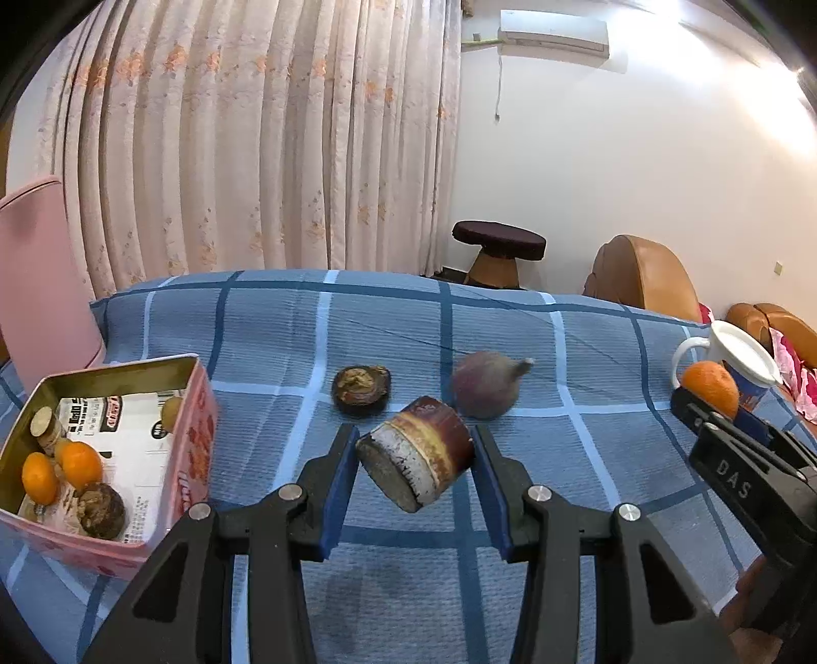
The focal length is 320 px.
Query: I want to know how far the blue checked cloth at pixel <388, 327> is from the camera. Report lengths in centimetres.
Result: 26.0 cm
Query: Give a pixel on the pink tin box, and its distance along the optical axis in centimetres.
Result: <192, 445>, 14.4 cm
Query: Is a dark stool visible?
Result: yep
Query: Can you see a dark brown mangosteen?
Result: yep
